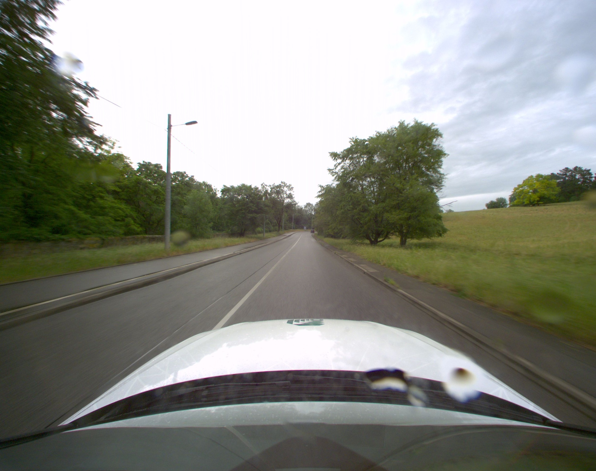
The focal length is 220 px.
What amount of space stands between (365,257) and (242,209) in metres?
30.9

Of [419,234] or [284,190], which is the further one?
[284,190]

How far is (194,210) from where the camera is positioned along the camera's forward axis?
2526cm

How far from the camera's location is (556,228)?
162 ft

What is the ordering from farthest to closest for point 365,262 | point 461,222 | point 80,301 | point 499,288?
1. point 461,222
2. point 365,262
3. point 80,301
4. point 499,288

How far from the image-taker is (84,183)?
2193 cm

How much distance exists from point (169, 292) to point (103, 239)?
12609mm

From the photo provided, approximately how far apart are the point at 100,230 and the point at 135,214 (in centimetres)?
1275

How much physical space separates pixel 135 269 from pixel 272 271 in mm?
5530

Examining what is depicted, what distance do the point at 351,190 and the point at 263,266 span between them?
54.3 ft

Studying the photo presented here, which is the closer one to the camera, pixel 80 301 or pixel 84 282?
pixel 80 301

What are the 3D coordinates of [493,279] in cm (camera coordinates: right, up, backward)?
(344, -81, -401)

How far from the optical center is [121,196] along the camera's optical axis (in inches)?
1218

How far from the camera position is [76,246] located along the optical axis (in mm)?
12876

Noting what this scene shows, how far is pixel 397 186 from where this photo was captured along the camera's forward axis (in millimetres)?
18029

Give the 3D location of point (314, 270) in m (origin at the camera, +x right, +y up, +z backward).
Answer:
(0.56, -1.56, -9.71)

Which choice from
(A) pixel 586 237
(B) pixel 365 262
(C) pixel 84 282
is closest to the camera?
(C) pixel 84 282

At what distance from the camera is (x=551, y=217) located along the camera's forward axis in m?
62.0

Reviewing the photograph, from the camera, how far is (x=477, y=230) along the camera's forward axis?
53.5 meters

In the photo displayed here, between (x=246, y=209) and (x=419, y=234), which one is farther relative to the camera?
(x=246, y=209)

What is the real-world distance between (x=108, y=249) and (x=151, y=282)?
9.46 m

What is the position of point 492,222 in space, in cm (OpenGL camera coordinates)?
(5294, 316, -6194)

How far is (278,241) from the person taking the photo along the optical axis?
1554 inches
